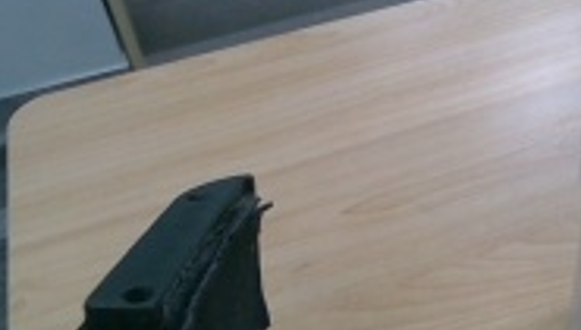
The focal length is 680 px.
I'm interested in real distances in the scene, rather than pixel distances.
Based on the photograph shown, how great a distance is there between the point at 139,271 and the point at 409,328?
22.9 centimetres

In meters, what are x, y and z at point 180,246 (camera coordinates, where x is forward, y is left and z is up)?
(0.083, 0.013, -0.010)

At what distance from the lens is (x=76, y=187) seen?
39.3 centimetres

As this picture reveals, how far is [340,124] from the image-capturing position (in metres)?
0.401

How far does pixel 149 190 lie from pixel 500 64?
0.742 feet

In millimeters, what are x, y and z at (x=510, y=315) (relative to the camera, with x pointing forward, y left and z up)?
(284, -95, -65)

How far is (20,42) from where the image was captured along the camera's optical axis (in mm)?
1407

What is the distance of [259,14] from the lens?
5.699 ft

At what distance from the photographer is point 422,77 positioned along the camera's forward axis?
0.425m

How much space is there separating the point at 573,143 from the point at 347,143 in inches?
4.96

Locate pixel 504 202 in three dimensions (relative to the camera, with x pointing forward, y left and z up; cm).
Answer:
(33.5, -10.8, -1.9)

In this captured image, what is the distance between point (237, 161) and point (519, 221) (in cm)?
15.9

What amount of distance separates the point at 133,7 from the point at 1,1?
51.3 cm

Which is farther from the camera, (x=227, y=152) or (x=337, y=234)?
(x=227, y=152)

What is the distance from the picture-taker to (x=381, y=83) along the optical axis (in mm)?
425

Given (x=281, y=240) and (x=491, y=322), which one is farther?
(x=281, y=240)

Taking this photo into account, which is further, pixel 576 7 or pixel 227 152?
pixel 576 7

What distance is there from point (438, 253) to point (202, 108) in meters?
0.184

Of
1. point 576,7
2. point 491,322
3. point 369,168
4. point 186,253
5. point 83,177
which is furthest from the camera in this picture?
point 576,7

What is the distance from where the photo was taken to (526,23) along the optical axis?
1.489ft

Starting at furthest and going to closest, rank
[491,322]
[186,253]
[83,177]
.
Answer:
[83,177], [491,322], [186,253]

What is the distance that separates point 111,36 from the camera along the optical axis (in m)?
1.450

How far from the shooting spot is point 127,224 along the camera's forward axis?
365 millimetres
